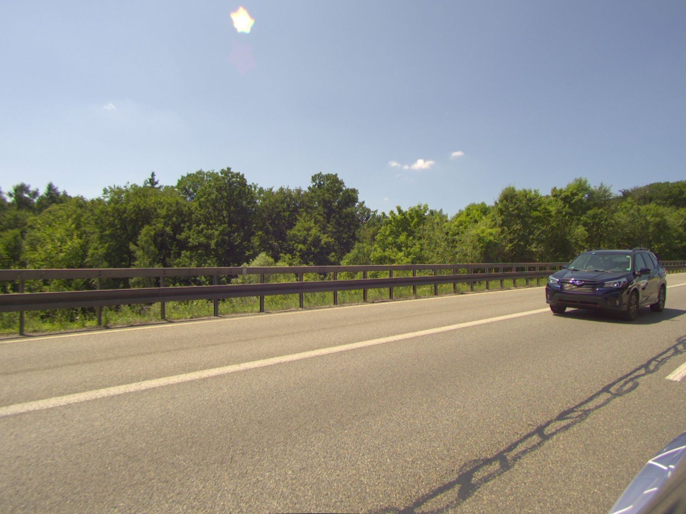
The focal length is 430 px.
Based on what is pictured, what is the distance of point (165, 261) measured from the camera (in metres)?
53.8

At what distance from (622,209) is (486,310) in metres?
50.1

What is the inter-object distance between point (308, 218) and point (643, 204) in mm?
50134

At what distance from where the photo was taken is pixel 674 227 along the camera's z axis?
65.1 meters

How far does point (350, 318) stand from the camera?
997cm

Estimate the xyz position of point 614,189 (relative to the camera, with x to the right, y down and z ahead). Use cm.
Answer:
(3221, -781, 5235)

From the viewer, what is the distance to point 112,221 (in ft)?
204

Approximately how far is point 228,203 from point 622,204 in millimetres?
48791

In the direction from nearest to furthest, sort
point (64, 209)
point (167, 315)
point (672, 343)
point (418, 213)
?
point (672, 343) < point (167, 315) < point (418, 213) < point (64, 209)

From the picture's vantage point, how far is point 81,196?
71.8m

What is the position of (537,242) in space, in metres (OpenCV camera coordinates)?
(14.77, -1.09, 33.39)

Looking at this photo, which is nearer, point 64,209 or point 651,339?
point 651,339

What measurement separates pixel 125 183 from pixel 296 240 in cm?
2658

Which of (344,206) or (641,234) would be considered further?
(344,206)

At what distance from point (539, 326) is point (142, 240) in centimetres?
5120

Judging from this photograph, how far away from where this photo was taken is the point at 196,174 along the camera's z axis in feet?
256

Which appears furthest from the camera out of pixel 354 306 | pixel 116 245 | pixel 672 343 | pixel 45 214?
pixel 45 214

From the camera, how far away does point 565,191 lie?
4370cm

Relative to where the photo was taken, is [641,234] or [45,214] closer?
[641,234]

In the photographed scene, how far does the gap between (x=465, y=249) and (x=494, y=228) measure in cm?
311

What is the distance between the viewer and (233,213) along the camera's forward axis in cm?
5779

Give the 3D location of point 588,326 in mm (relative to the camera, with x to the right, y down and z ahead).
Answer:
(5145, 1399, 9265)

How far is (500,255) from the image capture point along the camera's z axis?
33849 millimetres
